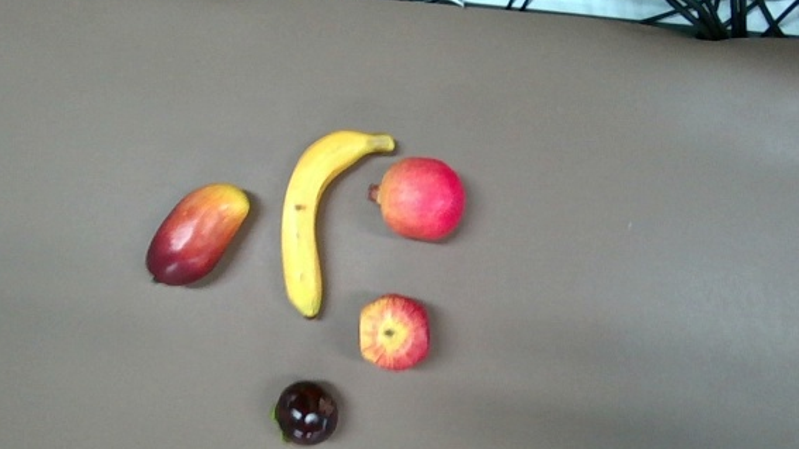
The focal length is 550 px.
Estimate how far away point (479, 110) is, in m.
0.53
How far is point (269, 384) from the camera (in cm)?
56.0
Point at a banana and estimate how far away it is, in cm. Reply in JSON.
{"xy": [337, 151], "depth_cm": 51.6}
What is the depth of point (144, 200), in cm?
58.3
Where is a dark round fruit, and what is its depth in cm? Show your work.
Position in the image: (306, 413)
Endpoints: (274, 413), (337, 413)
Apparent size = 337 - 274 = 63 px
True size: about 5.9 cm
Depth = focal length * true size / apparent size = 550 * 5.9 / 63 = 51.5 cm
